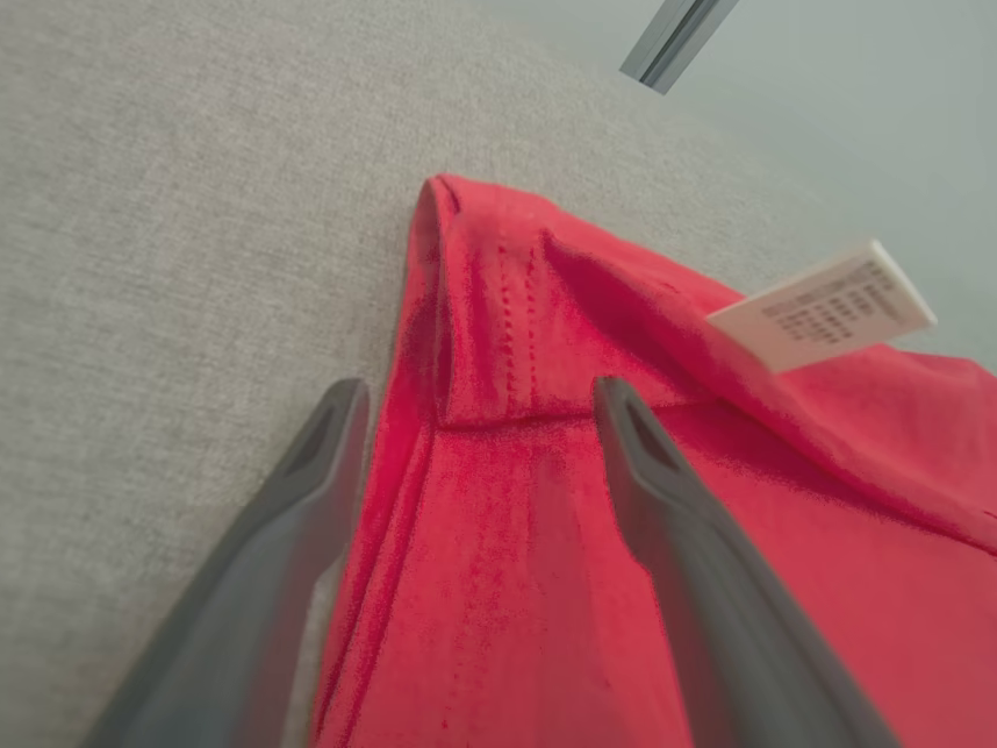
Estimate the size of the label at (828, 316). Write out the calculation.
Physical size ≈ 3.4 cm
Edges: (751, 353), (909, 279)
Size in pixels = √((909 - 751)² + (353 - 279)²) = 174 px
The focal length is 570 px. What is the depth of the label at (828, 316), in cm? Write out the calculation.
Depth = focal length · physical size / size in pixels = 570 · 3.4 / 174 = 11.1 cm
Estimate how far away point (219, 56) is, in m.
0.15
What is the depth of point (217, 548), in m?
0.07
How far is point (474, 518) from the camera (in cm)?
10.9
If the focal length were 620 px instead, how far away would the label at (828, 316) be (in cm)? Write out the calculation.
Depth = focal length · physical size / size in pixels = 620 · 3.4 / 174 = 12.1 cm
